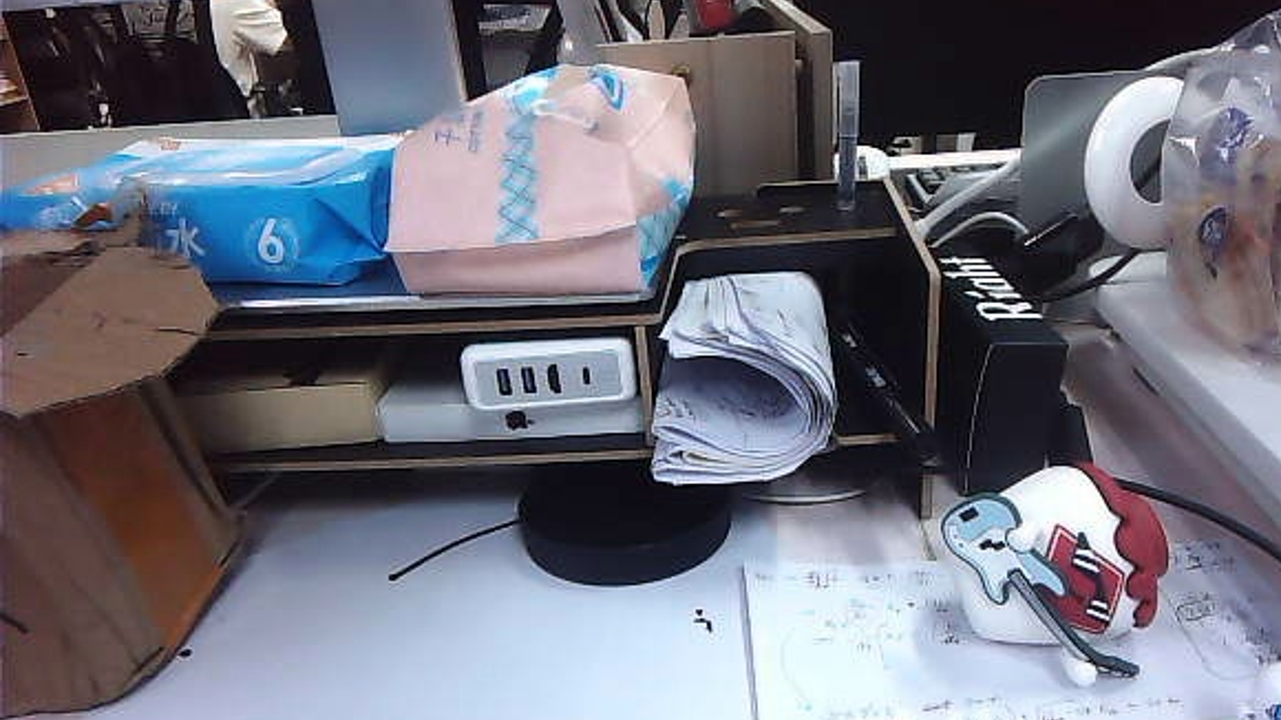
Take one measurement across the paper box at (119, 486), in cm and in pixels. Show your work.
Actual size ≈ 17.2 cm
Edge pixels: (119, 246), (119, 696)
Size in pixels = 696 - 246 = 450 px
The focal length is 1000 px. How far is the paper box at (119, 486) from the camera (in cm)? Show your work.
Depth = focal length · actual size / size in pixels = 1000 · 17.2 / 450 = 38.2 cm
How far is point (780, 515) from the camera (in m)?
0.49
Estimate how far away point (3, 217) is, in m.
0.46
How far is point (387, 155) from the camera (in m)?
0.49
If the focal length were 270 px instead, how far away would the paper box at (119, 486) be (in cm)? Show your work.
Depth = focal length · actual size / size in pixels = 270 · 17.2 / 450 = 10.3 cm
